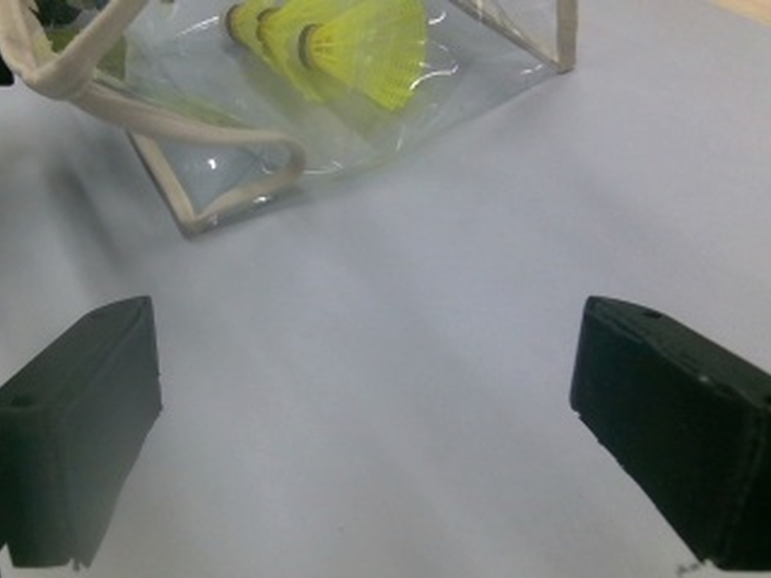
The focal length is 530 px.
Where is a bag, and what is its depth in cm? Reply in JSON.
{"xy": [271, 95], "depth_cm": 33.4}
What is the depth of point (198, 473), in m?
0.204
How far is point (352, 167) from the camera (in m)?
0.287
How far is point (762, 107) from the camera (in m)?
0.270
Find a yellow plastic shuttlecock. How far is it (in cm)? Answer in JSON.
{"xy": [362, 46], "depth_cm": 28.8}
